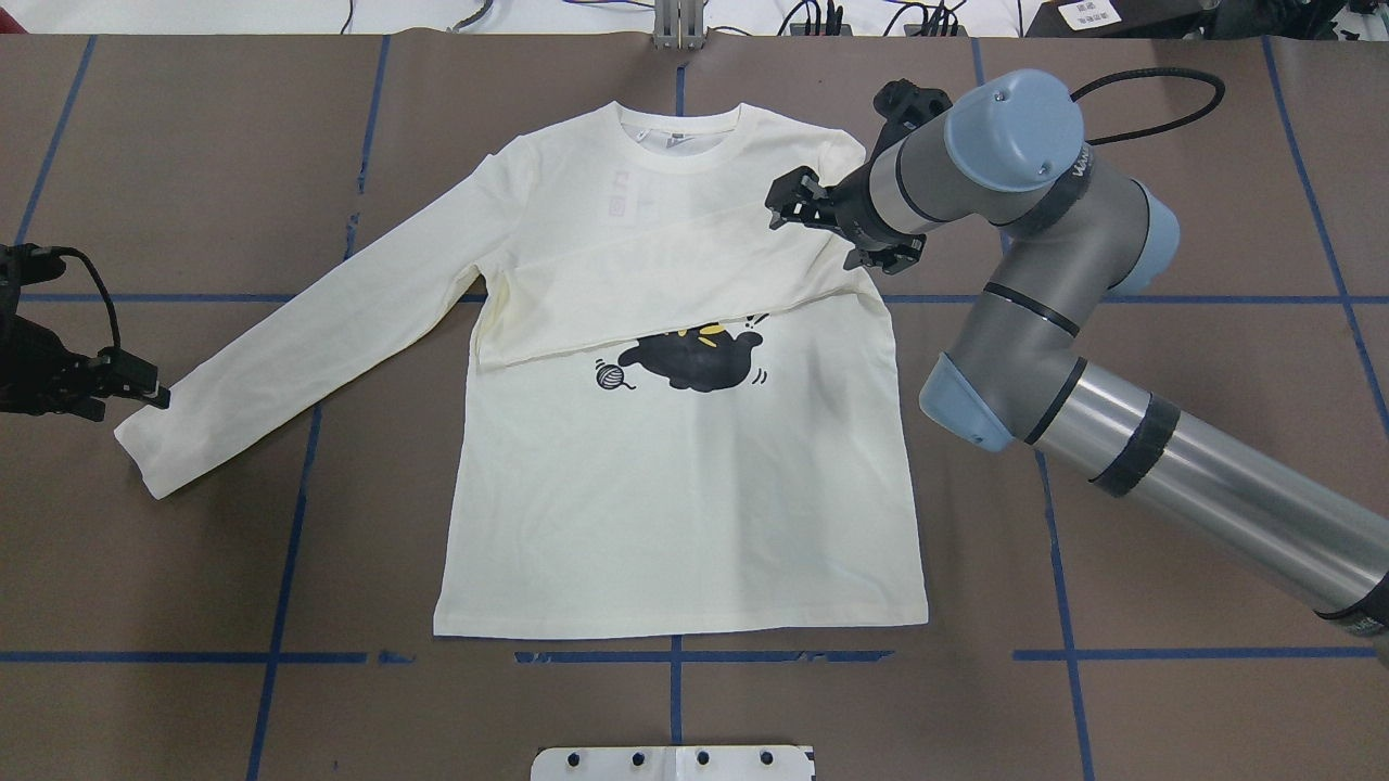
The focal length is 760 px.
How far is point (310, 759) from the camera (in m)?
0.718
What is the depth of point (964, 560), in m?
0.794
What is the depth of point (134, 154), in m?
0.965
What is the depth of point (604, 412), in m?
0.850
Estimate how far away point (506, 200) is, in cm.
93.2
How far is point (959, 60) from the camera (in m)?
1.031
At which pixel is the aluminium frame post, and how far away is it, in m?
(679, 26), 0.995 m
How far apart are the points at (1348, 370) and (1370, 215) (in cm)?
22.1
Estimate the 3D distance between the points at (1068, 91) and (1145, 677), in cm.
58.9
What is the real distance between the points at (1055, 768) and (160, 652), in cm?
88.4
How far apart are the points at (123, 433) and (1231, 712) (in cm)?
118.4
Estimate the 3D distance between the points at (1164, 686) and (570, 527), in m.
0.621
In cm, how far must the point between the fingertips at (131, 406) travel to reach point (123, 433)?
4.8
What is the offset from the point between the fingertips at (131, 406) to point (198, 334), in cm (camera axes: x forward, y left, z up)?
7.3, -2.2, 8.1
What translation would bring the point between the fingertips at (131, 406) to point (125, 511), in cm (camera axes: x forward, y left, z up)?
0.1, 0.7, -11.1
